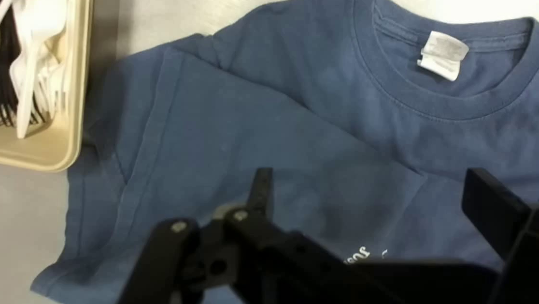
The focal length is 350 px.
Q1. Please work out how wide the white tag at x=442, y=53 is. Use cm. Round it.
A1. 3 cm

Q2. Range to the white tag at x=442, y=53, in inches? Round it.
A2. 11 in

